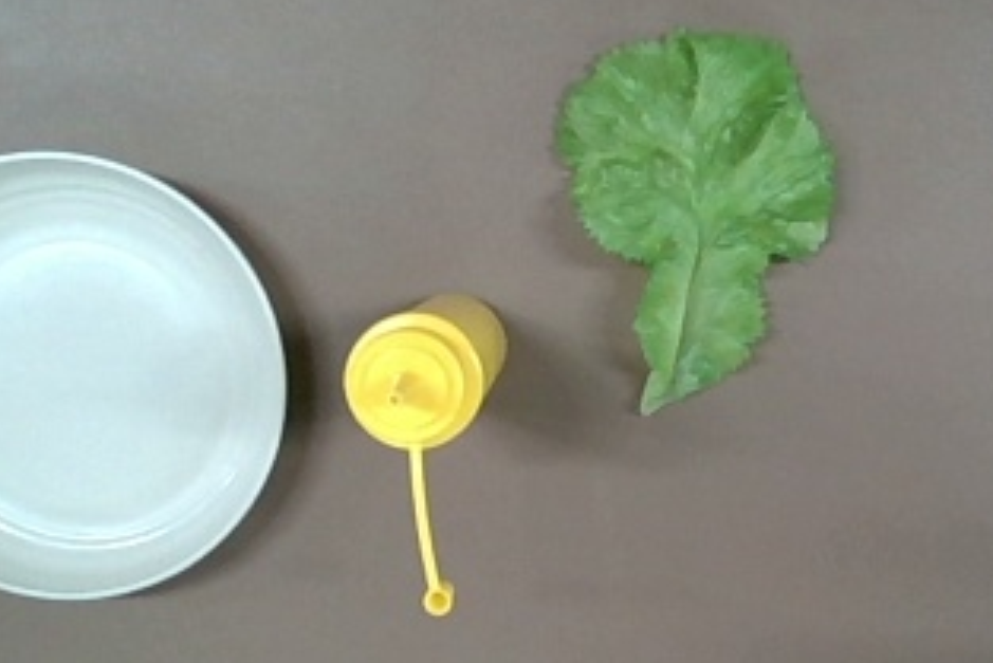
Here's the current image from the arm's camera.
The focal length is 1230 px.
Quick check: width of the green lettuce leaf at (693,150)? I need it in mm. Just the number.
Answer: 108
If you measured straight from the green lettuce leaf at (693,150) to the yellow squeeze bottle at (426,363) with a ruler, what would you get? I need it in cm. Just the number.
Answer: 18.4
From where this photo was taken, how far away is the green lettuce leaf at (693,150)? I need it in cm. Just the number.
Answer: 53.6
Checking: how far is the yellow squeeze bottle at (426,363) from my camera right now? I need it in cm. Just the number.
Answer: 40.9
